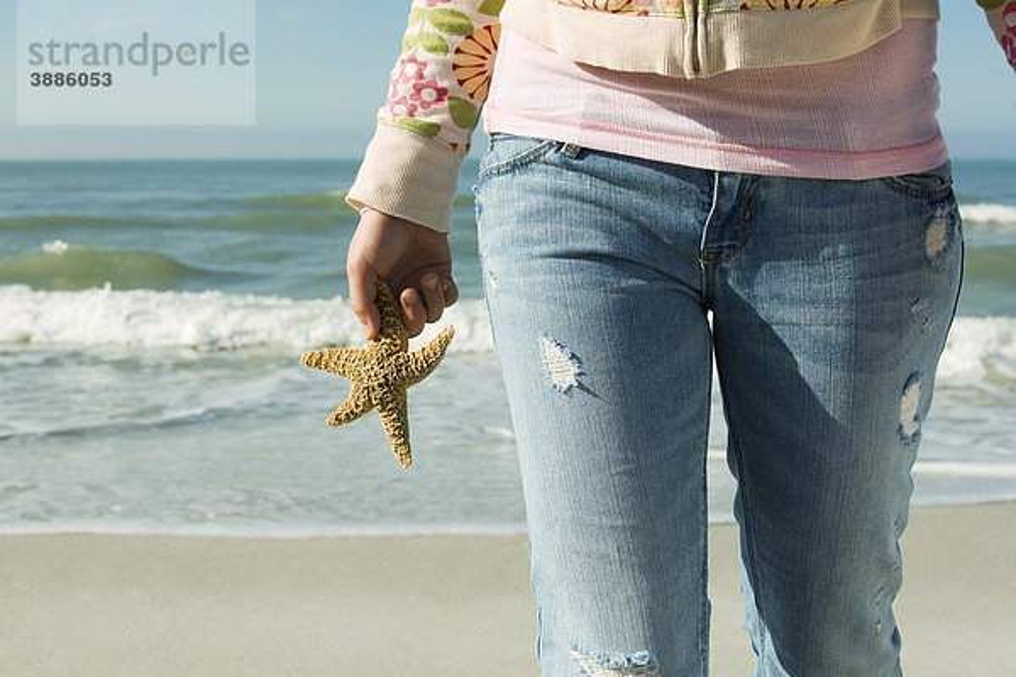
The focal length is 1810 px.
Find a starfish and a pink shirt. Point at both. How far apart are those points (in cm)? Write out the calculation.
Starfish: pixel (383, 373), depth ~ 150.5 cm
Pink shirt: pixel (735, 109), depth ~ 130.8 cm
Offset across the image ~ 33.2 cm
Depth offset = 150.5 - 130.8 = 19.7 cm
Straight-line distance = sqrt(offset across the image**2 + depth offset**2) = sqrt(33.2**2 + 19.7**2) = 38.6 cm
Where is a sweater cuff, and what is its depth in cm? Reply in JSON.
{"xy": [408, 178], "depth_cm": 145.8}
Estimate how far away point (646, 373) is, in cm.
132.6
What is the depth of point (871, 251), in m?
1.333
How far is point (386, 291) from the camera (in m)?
1.475
